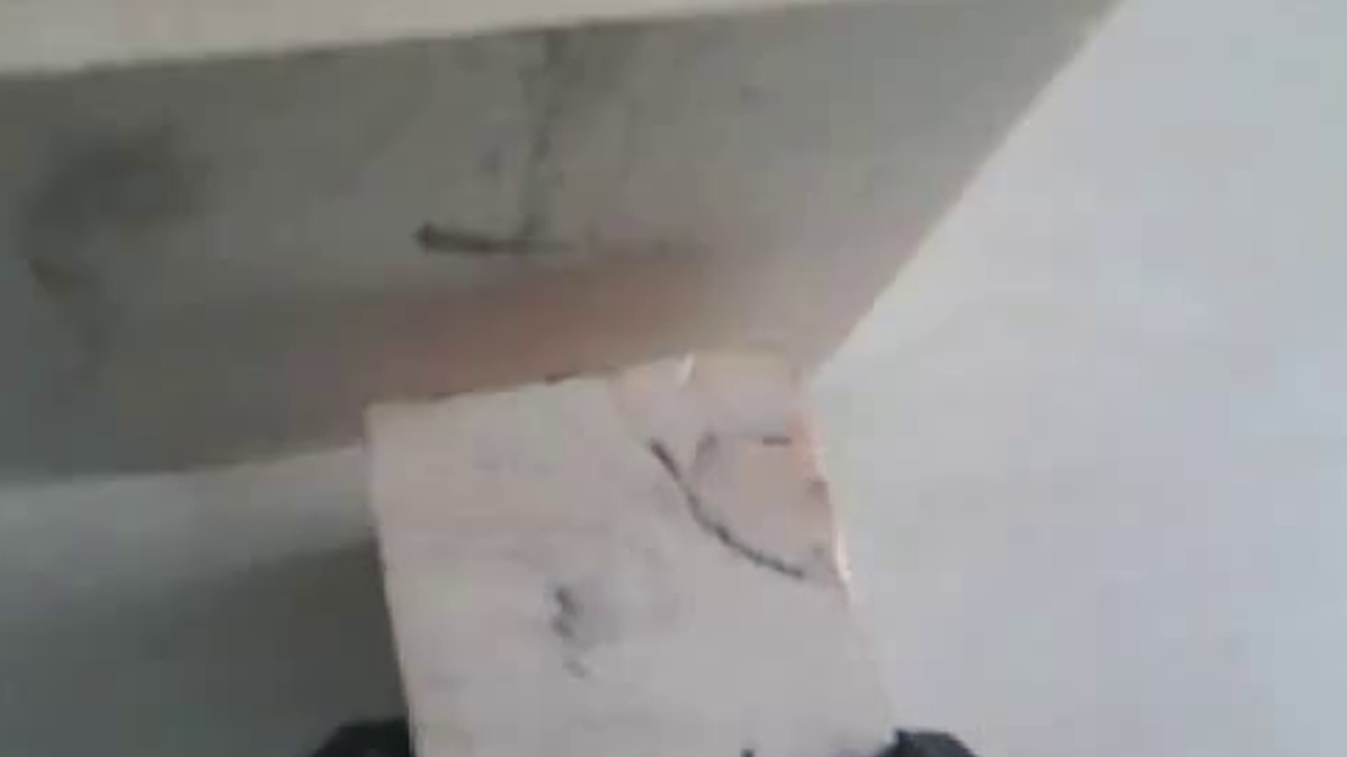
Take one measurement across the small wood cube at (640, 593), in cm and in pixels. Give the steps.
True size ≈ 3.6 cm
Edge pixels: (397, 636), (839, 559)
Size in pixels = √((839 - 397)² + (636 - 559)²) = 449 px
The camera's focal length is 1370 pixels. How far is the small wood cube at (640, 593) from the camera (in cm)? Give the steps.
Depth = focal length · true size / size in pixels = 1370 · 3.6 / 449 = 11.0 cm
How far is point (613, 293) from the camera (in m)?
0.130
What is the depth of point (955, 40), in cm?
9.9
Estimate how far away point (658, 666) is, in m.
0.107
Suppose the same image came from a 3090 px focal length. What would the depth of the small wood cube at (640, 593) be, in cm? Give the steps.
Depth = focal length · true size / size in pixels = 3090 · 3.6 / 449 = 24.8 cm
